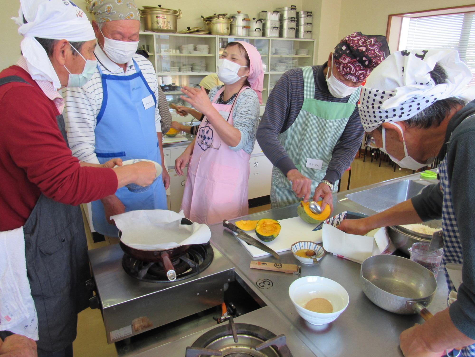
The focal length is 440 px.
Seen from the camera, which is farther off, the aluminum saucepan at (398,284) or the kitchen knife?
the kitchen knife
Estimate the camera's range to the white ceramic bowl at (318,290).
approx. 116.4cm
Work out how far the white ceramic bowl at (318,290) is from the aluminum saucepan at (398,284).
approx. 23.4cm
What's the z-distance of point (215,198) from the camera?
approx. 196.3cm
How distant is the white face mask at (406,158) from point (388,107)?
approx. 16.7cm
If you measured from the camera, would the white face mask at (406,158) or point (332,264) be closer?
the white face mask at (406,158)
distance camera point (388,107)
approx. 105.1cm
